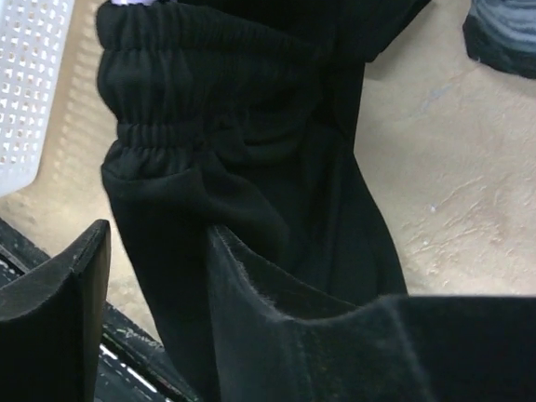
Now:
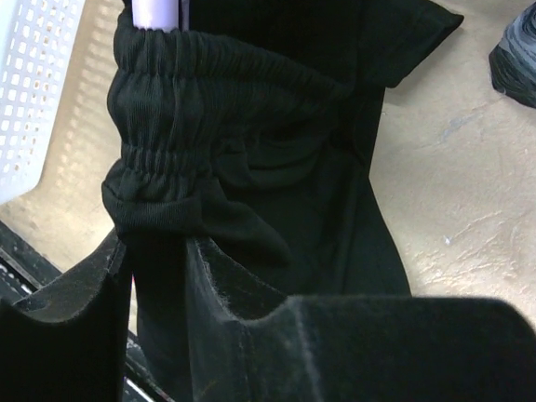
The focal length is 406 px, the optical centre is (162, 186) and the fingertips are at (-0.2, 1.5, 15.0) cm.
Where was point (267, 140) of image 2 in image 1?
[256, 114]
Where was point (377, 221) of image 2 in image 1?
[363, 194]
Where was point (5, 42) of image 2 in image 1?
out of view
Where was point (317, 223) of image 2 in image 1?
[304, 198]
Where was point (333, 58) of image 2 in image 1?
[314, 28]
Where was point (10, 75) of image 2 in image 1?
[3, 69]
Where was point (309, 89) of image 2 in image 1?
[292, 56]
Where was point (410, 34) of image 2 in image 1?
[385, 9]
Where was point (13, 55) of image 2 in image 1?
[5, 50]
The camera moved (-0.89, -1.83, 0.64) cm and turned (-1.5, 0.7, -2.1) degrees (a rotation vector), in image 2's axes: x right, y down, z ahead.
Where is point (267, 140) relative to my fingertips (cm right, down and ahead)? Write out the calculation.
Same point in image 1: (256, 114)
Lens distortion: small
Corrected for the turn = (256, 114) rotated by (1.5, -0.7, 2.1) degrees = (254, 107)
Parallax in y = 107 - 140 = -33 px
Pixels from centre = 107 - 186 = -79 px
Depth = (focal length * move down - pixels from centre * move ahead) / parallax = (406 * (-1.83) - (-79) * 0.64) / (-33) = (-742.98 - (-50.56)) / (-33) = -692.42 / (-33) = 21.0 cm
Right of the camera = (x - centre x) * depth / focal length = (267 - 162) * 21.0 / 406 = 5.4 cm
Down from the camera = (y - centre y) * depth / focal length = (140 - 186) * 21.0 / 406 = -2.4 cm
From the fingertips = (right, down, depth) - fingertips = (5.4, -2.4, 21.0) - (-0.2, 1.5, 15.0) = (5.6, -3.9, 6.0) cm
Between the fingers? no
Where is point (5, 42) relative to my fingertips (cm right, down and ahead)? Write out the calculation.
Same point in image 1: out of view, so can't triangulate
Estimated depth ≈ 23.0 cm
Right of the camera = (x - centre x) * depth / focal length = (5 - 162) * 23.0 / 406 = -8.9 cm
Down from the camera = (y - centre y) * depth / focal length = (42 - 186) * 23.0 / 406 = -8.2 cm
From the fingertips = (right, down, depth) - fingertips = (-8.9, -8.2, 23.0) - (-0.2, 1.5, 15.0) = (-8.7, -9.7, 8.0) cm
Between the fingers? no
